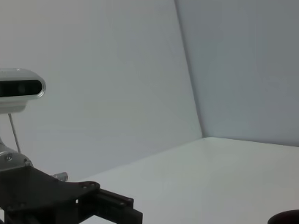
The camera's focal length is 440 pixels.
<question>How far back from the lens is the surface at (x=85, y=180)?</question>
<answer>885 mm</answer>
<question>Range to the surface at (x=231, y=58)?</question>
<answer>862 mm</answer>
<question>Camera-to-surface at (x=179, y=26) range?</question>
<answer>967 mm</answer>
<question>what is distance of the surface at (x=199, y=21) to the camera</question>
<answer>911 mm</answer>
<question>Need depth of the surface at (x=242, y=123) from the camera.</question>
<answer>889 mm</answer>
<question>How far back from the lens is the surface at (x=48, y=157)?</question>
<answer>856 mm</answer>
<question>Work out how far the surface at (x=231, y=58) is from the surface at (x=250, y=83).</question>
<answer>63 mm</answer>
